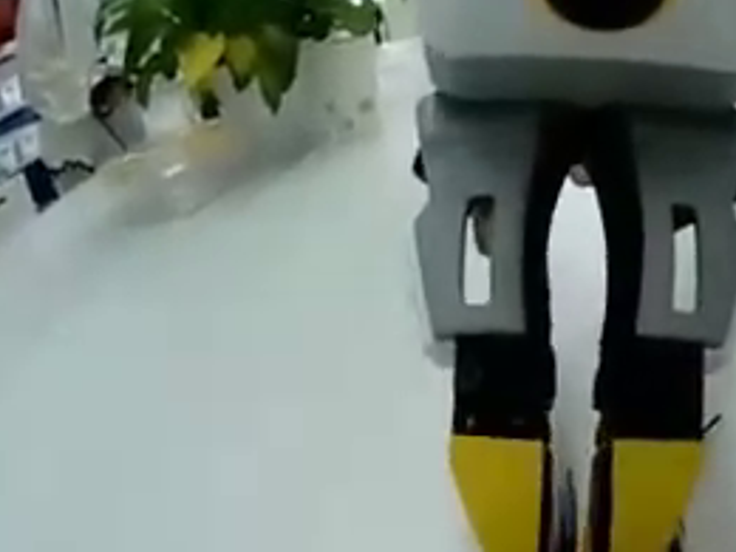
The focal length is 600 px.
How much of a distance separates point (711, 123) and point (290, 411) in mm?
205

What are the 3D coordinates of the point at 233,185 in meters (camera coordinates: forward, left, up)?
(0.659, 0.155, 0.102)

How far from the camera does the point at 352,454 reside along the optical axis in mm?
225

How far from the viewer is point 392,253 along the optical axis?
1.237ft

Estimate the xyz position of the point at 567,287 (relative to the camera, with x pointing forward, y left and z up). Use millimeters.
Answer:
(284, -98, -5)

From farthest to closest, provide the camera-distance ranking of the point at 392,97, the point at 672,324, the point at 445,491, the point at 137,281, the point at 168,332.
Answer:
1. the point at 392,97
2. the point at 137,281
3. the point at 168,332
4. the point at 445,491
5. the point at 672,324

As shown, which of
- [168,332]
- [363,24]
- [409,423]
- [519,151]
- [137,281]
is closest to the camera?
[519,151]

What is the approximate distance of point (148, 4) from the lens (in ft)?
1.97

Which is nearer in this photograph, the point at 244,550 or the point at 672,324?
the point at 672,324

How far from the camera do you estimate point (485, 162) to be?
0.14 m

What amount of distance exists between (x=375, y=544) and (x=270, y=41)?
20.53 inches

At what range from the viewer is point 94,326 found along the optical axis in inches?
17.18

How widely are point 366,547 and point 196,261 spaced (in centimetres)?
34.1

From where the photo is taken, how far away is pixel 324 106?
656mm

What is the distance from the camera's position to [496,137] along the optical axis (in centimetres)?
14.5

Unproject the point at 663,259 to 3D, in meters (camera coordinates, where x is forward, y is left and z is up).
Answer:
(0.124, -0.066, 0.005)

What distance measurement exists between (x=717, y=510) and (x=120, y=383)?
324 millimetres

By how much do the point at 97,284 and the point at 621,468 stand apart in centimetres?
51.7

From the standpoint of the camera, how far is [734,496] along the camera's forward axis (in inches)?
5.86

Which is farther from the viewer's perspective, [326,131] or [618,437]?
[326,131]

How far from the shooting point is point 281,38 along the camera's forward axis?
0.58 metres

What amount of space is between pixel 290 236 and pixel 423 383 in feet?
0.78

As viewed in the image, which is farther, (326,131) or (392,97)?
(392,97)
